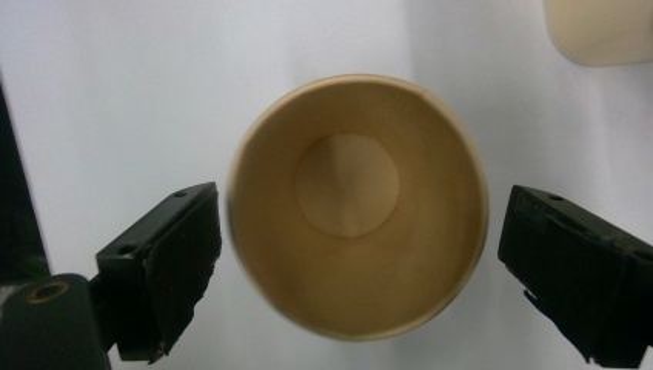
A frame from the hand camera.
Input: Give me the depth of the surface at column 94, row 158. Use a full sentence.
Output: The surface at column 94, row 158 has a depth from the camera of 176 millimetres.
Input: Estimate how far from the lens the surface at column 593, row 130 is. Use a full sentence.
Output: The scene depth at the surface at column 593, row 130 is 167 millimetres.
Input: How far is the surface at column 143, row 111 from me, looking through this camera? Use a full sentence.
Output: The surface at column 143, row 111 has a depth from the camera of 173 millimetres.
